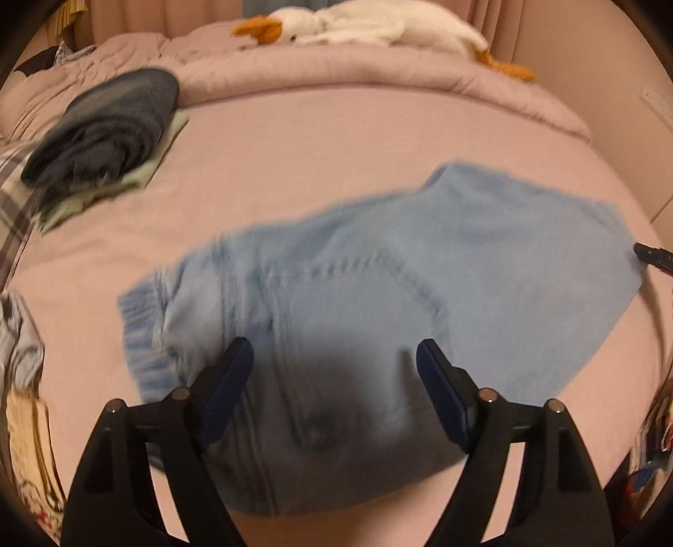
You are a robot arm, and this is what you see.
**Question:** 400 mm — is the surface at (372, 211) closer than that to the camera?
**Answer:** Yep

**Question:** How much extra distance from the camera does the surface at (341, 174) have compared with the surface at (133, 363) in millimetres? A rough figure will do.
**Answer:** 101

**Question:** what depth is the surface at (408, 108) at
Use millimetres. A rough figure will do.
**Answer:** 324

**Question:** Depth reading at the surface at (539, 264) in millimetres? A rough figure will do.
**Answer:** 175

**Question:** In the actual world, the surface at (372, 211) is how far from the surface at (358, 196) in millimetres? A rough figure will do.
**Answer:** 29

**Question:** How far back from the lens is the surface at (358, 196) in millimetres? A rough figure will do.
**Answer:** 203

**Question:** From where this photo was taken, how far away is the surface at (409, 167) in millimetres? A rough figure will do.
**Answer:** 233

**Question:** need distance the surface at (341, 174) to the surface at (408, 108)
Use millimetres. A rough figure will do.
**Answer:** 221

